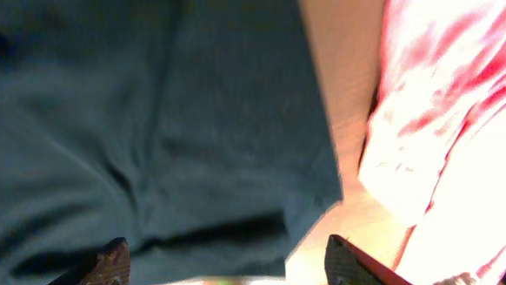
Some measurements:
(1) Is it the cloth at pixel (x=433, y=169) or the black garment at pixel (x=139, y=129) that's closer to the gripper fingers?
Solution: the black garment
